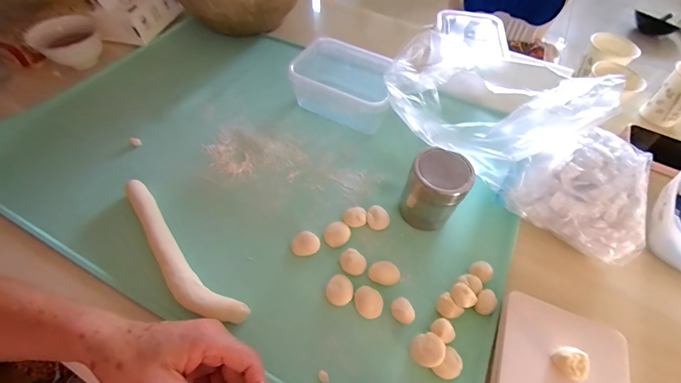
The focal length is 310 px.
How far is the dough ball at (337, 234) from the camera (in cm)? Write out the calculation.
Edge pixels: (323, 234), (351, 234)
Physical size ≈ 3.5 cm
Size in pixels = 351 - 323 = 28 px
Distance = focal length * physical size / size in pixels = 310 * 3.5 / 28 = 38.8 cm
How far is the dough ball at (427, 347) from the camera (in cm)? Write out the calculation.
Edge pixels: (409, 349), (445, 349)
Physical size ≈ 3.7 cm
Size in pixels = 445 - 409 = 36 px
Distance = focal length * physical size / size in pixels = 310 * 3.7 / 36 = 31.9 cm
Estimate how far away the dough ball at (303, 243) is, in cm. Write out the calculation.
Edge pixels: (290, 244), (320, 244)
Physical size ≈ 3.6 cm
Size in pixels = 320 - 290 = 30 px
Distance = focal length * physical size / size in pixels = 310 * 3.6 / 30 = 37.2 cm
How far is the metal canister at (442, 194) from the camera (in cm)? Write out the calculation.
Edge pixels: (450, 150), (423, 230)
Physical size ≈ 10.2 cm
Size in pixels = sqrt((450 - 423)^2 + (230 - 150)^2) = 84 px
Distance = focal length * physical size / size in pixels = 310 * 10.2 / 84 = 37.6 cm
